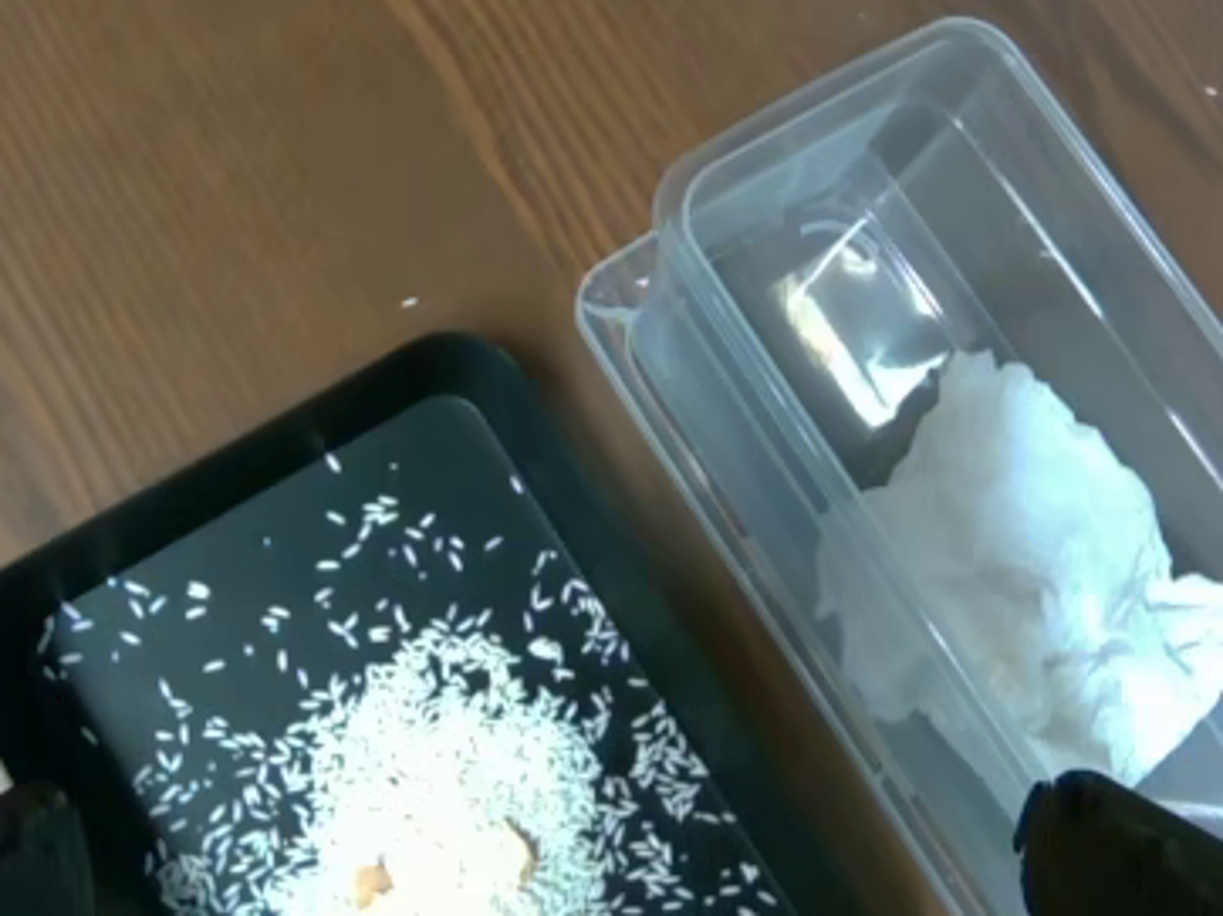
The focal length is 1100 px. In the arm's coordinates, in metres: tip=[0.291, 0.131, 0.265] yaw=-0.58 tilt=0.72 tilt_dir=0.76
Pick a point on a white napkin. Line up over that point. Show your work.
White napkin: pixel (1099, 643)
Going straight down, the gripper lands at: (381, 746)
Error right in the image: about 0.235 m
Error up in the image: about 0.034 m
Image right, in the arm's axes = (cos(yaw), sin(yaw)) = (cos(-0.58), sin(-0.58)) = (0.836, -0.548)
Image up, in the arm's axes = (-sin(yaw), cos(yaw)) = (0.548, 0.836)
Move = error right * image right + error up * image up = 0.235 * (0.836, -0.548) + 0.034 * (0.548, 0.836) = (0.215, -0.100) m
Target = tip + move = (0.291, 0.131) + (0.215, -0.100) = (0.506, 0.031) m
Length of the move = sqrt(0.215^2 + (-0.100)^2) = 0.237 m
Lined up to begin with (within 0.02 m)? 0.237 >= 0.02, so no
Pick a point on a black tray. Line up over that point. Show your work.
Black tray: pixel (440, 414)
Going straight down, the gripper lands at: (381, 746)
Error right in the image: about 0.015 m
Error up in the image: about 0.112 m
Image right, in the arm's axes = (cos(yaw), sin(yaw)) = (cos(-0.58), sin(-0.58)) = (0.836, -0.548)
Image up, in the arm's axes = (-sin(yaw), cos(yaw)) = (0.548, 0.836)
Move = error right * image right + error up * image up = 0.015 * (0.836, -0.548) + 0.112 * (0.548, 0.836) = (0.074, 0.085) m
Target = tip + move = (0.291, 0.131) + (0.074, 0.085) = (0.365, 0.216) m
Length of the move = sqrt(0.074^2 + 0.085^2) = 0.113 m
Lined up to begin with (within 0.02 m)? 0.113 >= 0.02, so no
